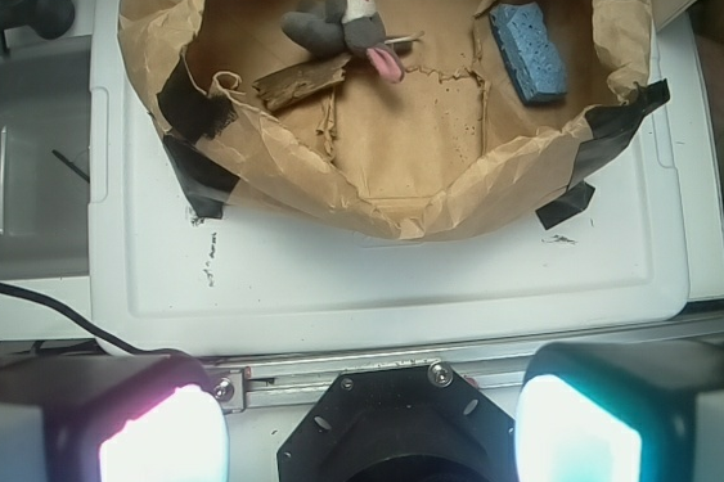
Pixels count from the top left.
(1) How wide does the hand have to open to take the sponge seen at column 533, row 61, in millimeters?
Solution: The width of the sponge seen at column 533, row 61 is 30mm.
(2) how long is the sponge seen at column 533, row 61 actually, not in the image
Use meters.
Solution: End to end, the sponge seen at column 533, row 61 spans about 0.066m.
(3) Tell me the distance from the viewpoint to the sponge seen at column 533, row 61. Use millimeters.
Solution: In this image, the depth of the sponge seen at column 533, row 61 is roughly 262mm.
